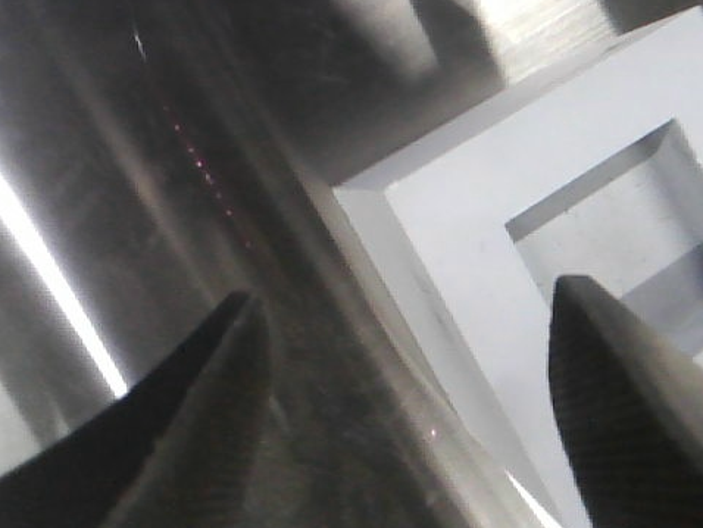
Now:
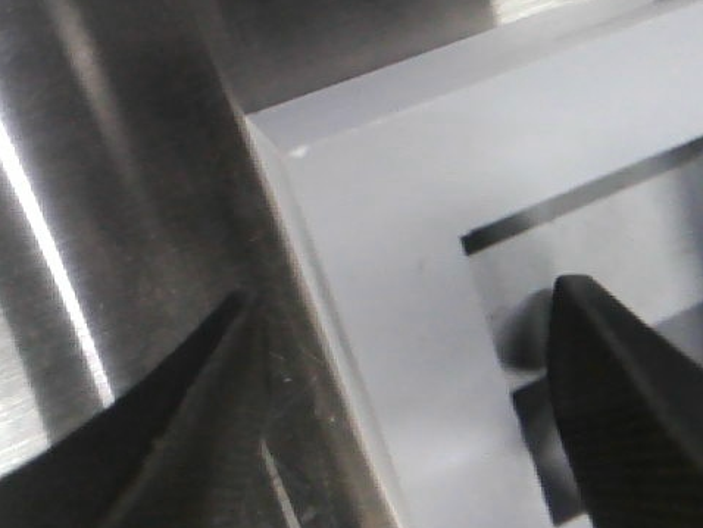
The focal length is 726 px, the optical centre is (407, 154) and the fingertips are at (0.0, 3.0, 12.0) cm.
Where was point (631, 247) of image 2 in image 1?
[628, 221]
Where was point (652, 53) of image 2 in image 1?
[609, 83]
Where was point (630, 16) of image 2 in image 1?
[590, 63]
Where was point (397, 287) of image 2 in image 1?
[469, 265]
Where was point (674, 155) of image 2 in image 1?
[641, 150]
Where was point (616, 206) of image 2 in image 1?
[611, 192]
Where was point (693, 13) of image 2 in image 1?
[630, 53]
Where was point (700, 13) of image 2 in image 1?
[636, 51]
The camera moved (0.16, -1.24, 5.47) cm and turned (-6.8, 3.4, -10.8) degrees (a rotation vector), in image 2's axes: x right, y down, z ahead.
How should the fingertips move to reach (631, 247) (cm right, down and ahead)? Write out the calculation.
In image 1: (628, 221)
Lens distortion: small
Corrected for the turn = (628, 221) rotated by (6.8, -3.4, 10.8) degrees = (573, 170)
Parallax in y = 170 − 247 = -77 px
Pixels from centre = 170 − 154 = 16 px
Depth = (focal length × move down − pixels from centre × move ahead) ÷ parallax = (726 × (-1.24) − 16 × 5.47) ÷ (-77) = (-900.24 − 87.52) ÷ (-77) = -987.76 ÷ (-77) = 12.8 cm
Right of the camera = (x − centre x) × depth ÷ focal length = (631 − 407) × 12.8 ÷ 726 = 3.9 cm
Down from the camera = (y − centre y) × depth ÷ focal length = (247 − 154) × 12.8 ÷ 726 = 1.6 cm
Offset = (right, down, depth) − fingertips = (3.9, 1.6, 12.8) − (0.0, 3.0, 12.0) = (3.9, -1.4, 0.8) cm
Between the fingers? maybe
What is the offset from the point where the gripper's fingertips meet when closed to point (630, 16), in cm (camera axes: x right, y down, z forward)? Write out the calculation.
In image 1: (590, 63)
Lens distortion: small
Corrected for the turn = (590, 63) rotated by (6.8, -3.4, 10.8) degrees = (570, 9)
Parallax in x = 570 − 630 = -60 px
Pixels from centre = 570 − 407 = 163 px
Depth = (focal length × move right − pixels from centre × move ahead) ÷ parallax = (726 × 0.16 − 163 × 5.47) ÷ (-60) = (116.16 − 891.61) ÷ (-60) = -775.45 ÷ (-60) = 12.9 cm
Right of the camera = (x − centre x) × depth ÷ focal length = (630 − 407) × 12.9 ÷ 726 = 4.0 cm
Down from the camera = (y − centre y) × depth ÷ focal length = (16 − 154) × 12.9 ÷ 726 = -2.5 cm
Offset = (right, down, depth) − fingertips = (4.0, -2.5, 12.9) − (0.0, 3.0, 12.0) = (4.0, -5.5, 0.9) cm
Between the fingers? no
